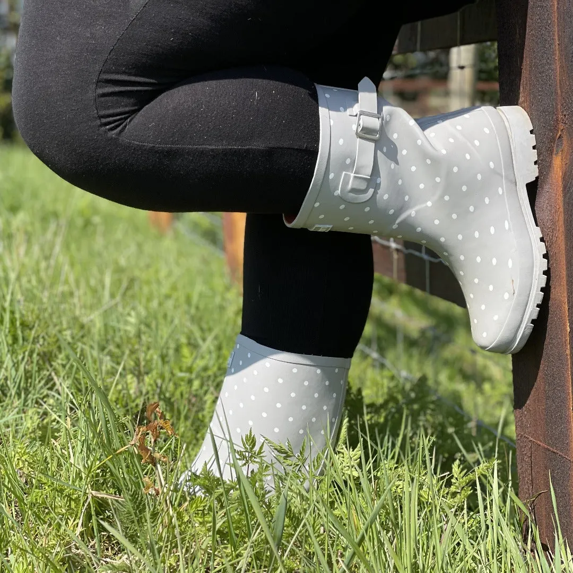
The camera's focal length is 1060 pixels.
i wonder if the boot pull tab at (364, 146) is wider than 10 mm Yes.
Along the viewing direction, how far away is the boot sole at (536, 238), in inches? 46 in.
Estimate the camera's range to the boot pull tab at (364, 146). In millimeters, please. 1147 mm.
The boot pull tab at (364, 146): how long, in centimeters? 13 cm.
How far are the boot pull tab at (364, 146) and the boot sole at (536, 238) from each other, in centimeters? 22 cm.
